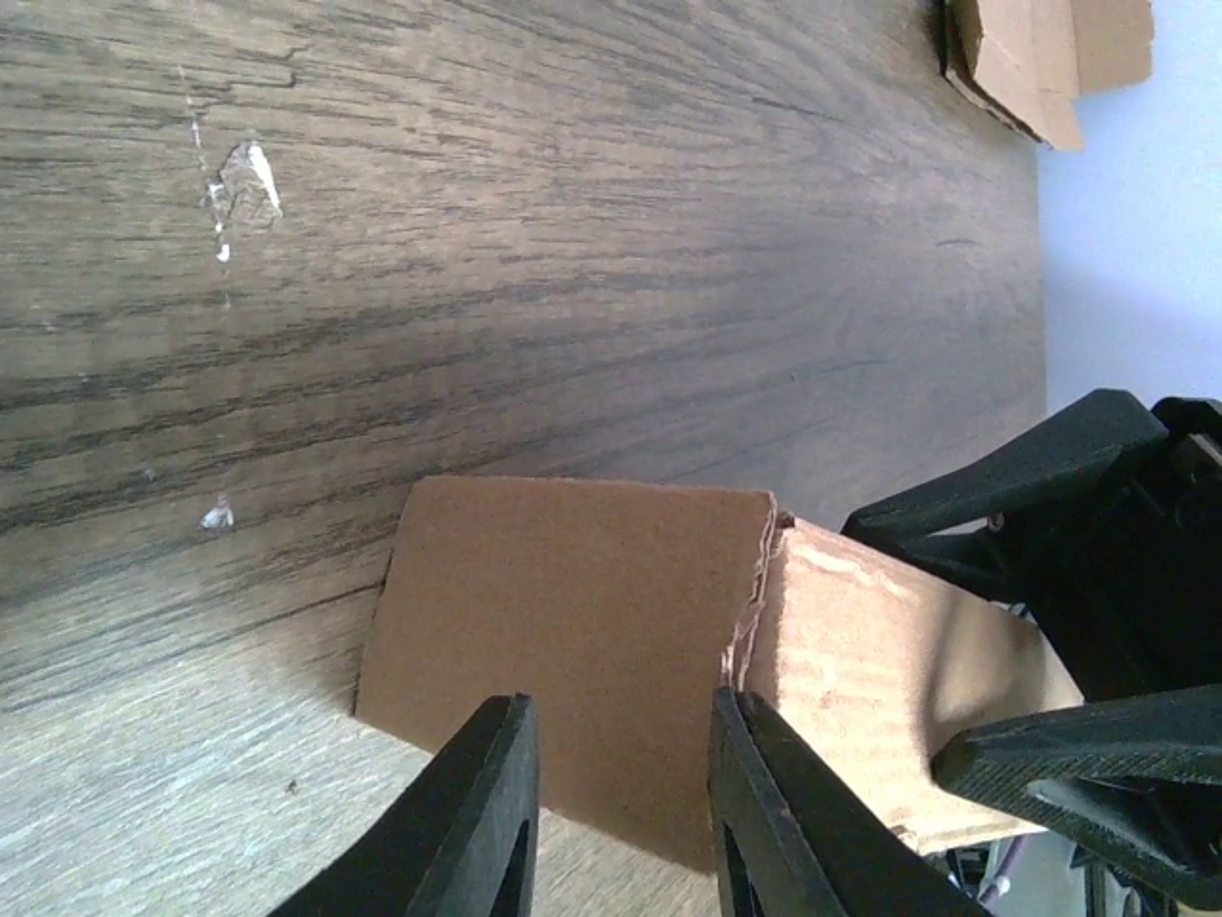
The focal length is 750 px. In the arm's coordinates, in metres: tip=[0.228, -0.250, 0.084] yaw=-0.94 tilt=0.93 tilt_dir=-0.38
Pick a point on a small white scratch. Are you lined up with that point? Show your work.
Small white scratch: at (218, 516)
Spot straight below the gripper: (321, 644)
Offset right in the image ≈ -0.019 m
Offset up in the image ≈ 0.026 m
Image right, in the arm's axes = (cos(yaw), sin(yaw)) = (cos(-0.94), sin(-0.94)) = (0.590, -0.808)
Image up, in the arm's axes = (-sin(yaw), cos(yaw)) = (0.808, 0.590)
Move = offset right · image right + offset up · image up = -0.019 · (0.590, -0.808) + 0.026 · (0.808, 0.590) = (0.010, 0.031) m
New position = tip + move = (0.228, -0.250) + (0.010, 0.031) = (0.238, -0.219) m
Length of the move = √(0.010² + 0.031²) = 0.033 m
Lined up (within 0.02 m)? 0.033 ≥ 0.02, so no
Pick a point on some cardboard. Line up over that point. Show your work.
Cardboard: at (608, 600)
Spot straight below the gripper: (321, 644)
Offset right in the image ≈ 0.016 m
Offset up in the image ≈ 0.013 m
Image right, in the arm's axes = (cos(yaw), sin(yaw)) = (cos(-0.94), sin(-0.94)) = (0.590, -0.808)
Image up, in the arm's axes = (-sin(yaw), cos(yaw)) = (0.808, 0.590)
Move = offset right · image right + offset up · image up = 0.016 · (0.590, -0.808) + 0.013 · (0.808, 0.590) = (0.020, -0.005) m
New position = tip + move = (0.228, -0.250) + (0.020, -0.005) = (0.248, -0.255) m
Length of the move = √(0.020² + (-0.005)²) = 0.021 m
Already lined up (within 0.02 m)? 0.021 ≥ 0.02, so no
